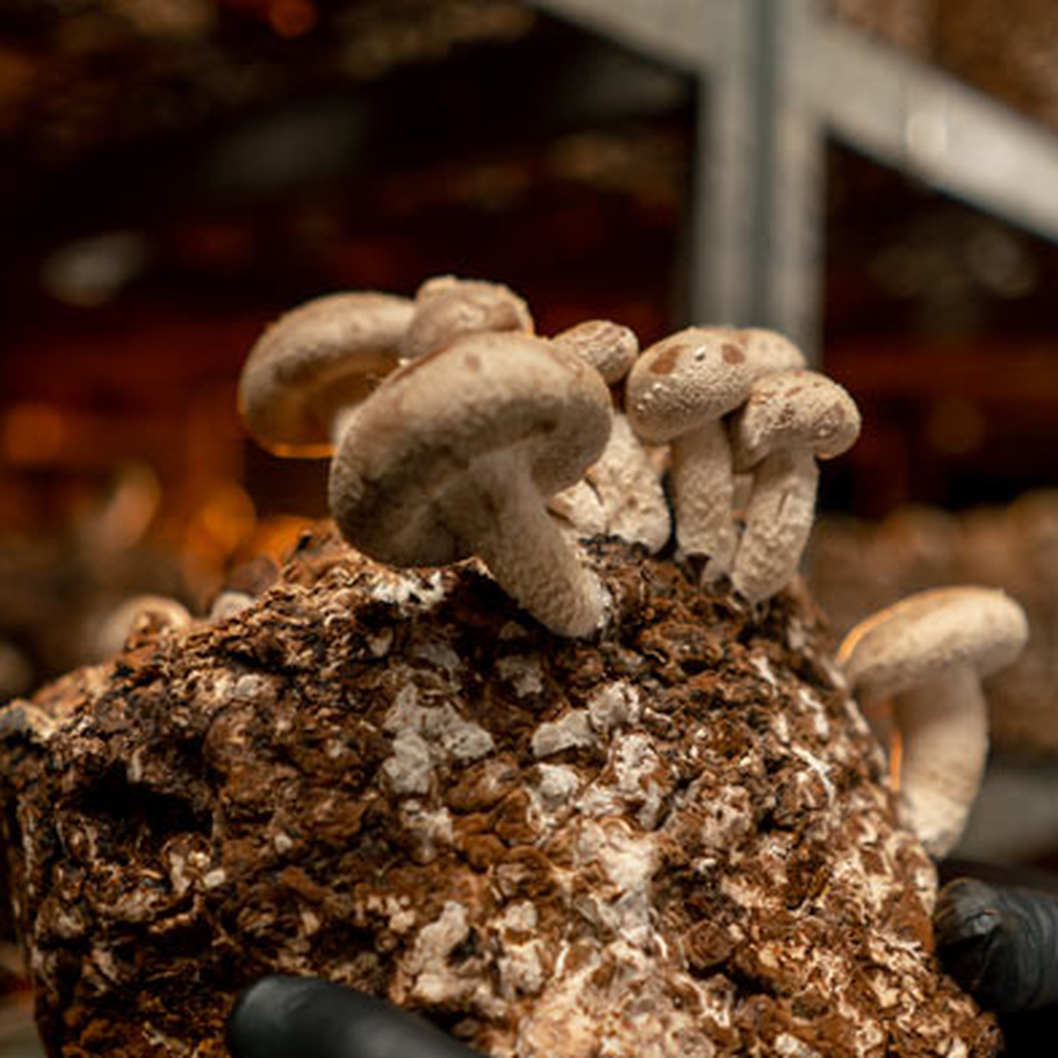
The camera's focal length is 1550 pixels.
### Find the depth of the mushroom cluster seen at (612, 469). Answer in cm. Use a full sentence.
The estimated depth of the mushroom cluster seen at (612, 469) from the camera is 27.0 cm.

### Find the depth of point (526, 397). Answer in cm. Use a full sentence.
The estimated depth of point (526, 397) from the camera is 20.7 cm.

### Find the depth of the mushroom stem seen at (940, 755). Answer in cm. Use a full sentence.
The estimated depth of the mushroom stem seen at (940, 755) from the camera is 29.5 cm.

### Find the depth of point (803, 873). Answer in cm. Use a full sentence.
The estimated depth of point (803, 873) from the camera is 25.4 cm.

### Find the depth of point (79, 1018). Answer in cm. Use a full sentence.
The estimated depth of point (79, 1018) from the camera is 25.6 cm.

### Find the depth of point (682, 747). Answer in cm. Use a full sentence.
The estimated depth of point (682, 747) from the camera is 25.3 cm.

